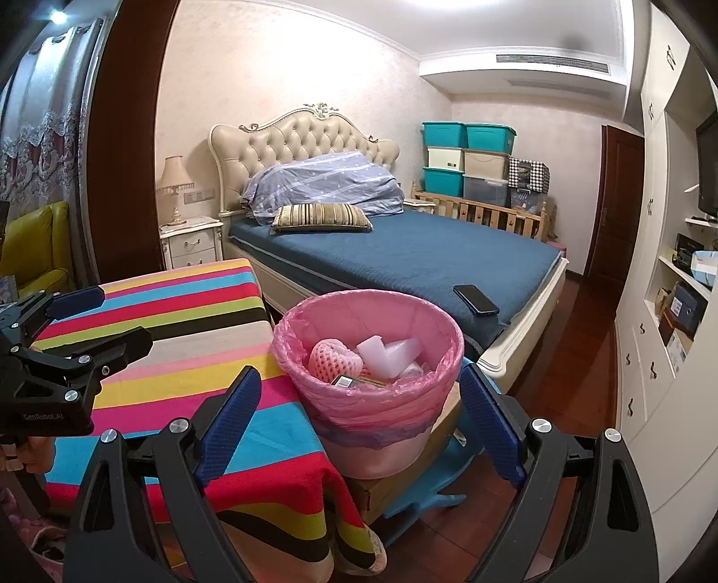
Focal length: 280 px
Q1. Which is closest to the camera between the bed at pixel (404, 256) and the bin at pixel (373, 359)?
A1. the bin

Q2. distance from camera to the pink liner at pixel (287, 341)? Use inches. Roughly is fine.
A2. about 12 in

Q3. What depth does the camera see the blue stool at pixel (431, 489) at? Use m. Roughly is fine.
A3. about 0.52 m

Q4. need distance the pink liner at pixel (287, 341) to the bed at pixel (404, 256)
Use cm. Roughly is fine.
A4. about 87 cm

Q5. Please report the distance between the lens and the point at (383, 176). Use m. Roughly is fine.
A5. about 2.11 m

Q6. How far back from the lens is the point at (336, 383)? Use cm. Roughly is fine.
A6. about 32 cm

